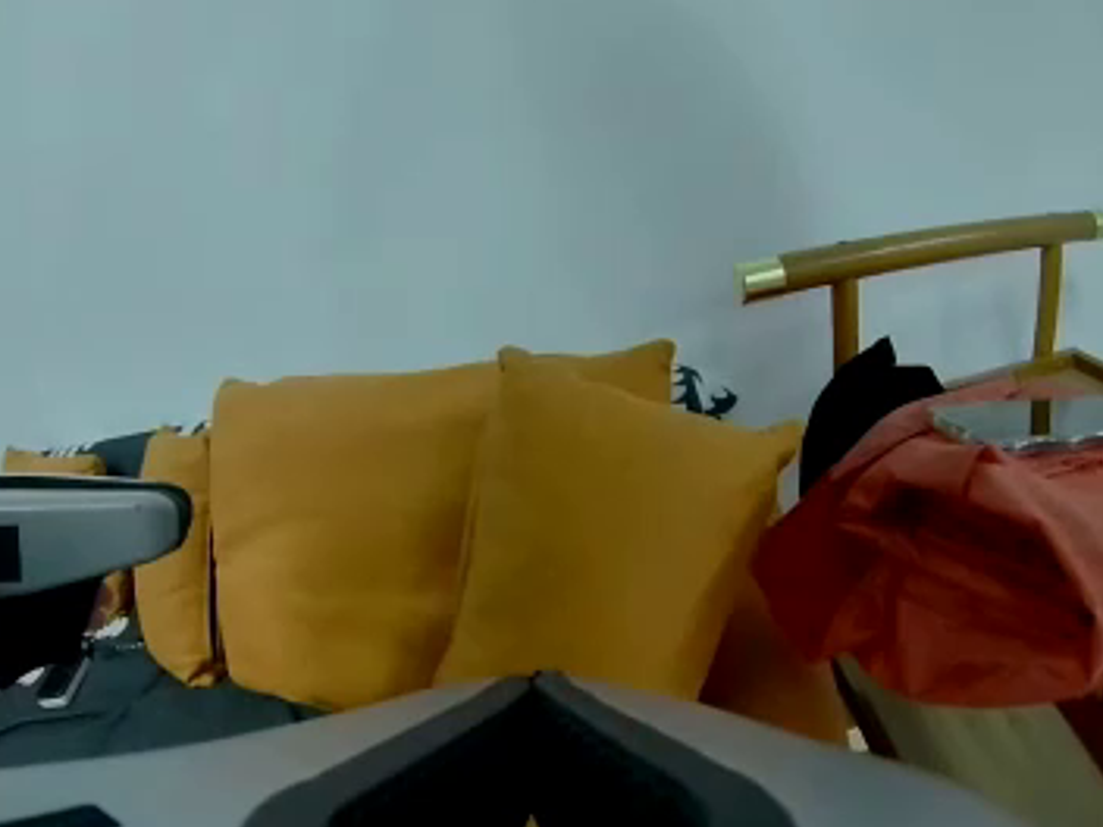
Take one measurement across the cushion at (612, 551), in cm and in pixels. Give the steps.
Physical span ≈ 15.4 cm
Edges: (470, 517), (738, 582)
Apparent span = √((738 − 470)² + (582 − 517)²) = 276 px
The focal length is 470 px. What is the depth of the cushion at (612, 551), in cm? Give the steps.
Depth = focal length × physical span / apparent span = 470 × 15.4 / 276 = 26.2 cm
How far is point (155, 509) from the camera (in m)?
0.14
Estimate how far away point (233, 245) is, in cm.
48.5
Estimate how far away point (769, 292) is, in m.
0.28
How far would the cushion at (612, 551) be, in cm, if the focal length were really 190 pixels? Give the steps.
Depth = focal length × physical span / apparent span = 190 × 15.4 / 276 = 10.6 cm
